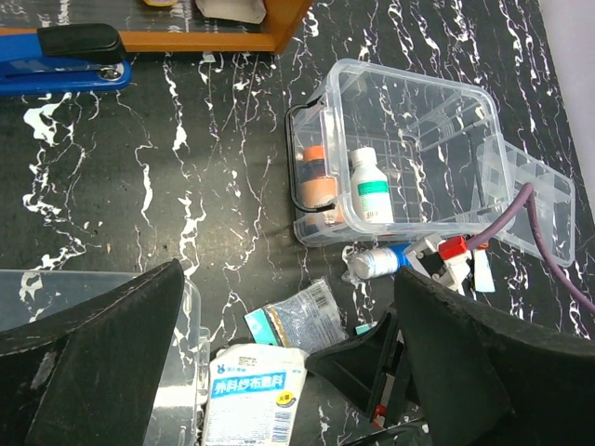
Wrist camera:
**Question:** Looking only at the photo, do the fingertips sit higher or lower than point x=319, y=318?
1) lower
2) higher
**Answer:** 2) higher

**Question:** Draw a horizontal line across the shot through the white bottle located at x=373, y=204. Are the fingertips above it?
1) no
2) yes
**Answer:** 1) no

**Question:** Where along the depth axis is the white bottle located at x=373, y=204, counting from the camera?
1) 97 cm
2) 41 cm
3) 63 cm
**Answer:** 2) 41 cm

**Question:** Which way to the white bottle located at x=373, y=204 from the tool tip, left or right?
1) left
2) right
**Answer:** 2) right

